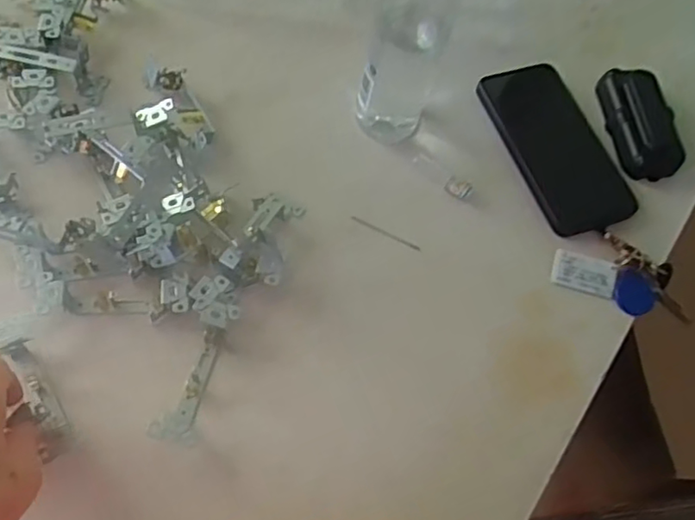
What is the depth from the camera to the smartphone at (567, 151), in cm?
50.1
